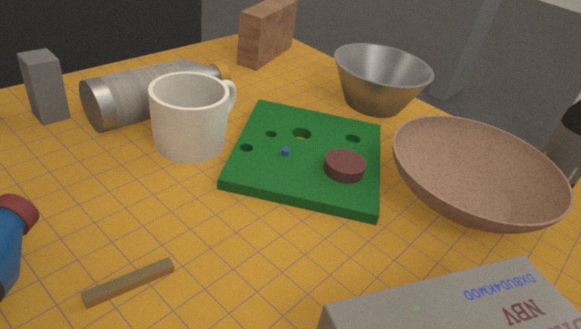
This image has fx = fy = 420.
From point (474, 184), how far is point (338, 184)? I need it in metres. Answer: 0.160
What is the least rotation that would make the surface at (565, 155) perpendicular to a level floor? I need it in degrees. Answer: 0
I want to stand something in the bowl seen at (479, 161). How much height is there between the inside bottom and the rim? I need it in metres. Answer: 0.041
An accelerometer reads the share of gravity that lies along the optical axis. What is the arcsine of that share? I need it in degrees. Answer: 37
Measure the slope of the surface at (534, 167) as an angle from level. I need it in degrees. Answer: 57
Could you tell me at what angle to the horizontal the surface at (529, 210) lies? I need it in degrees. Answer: 38
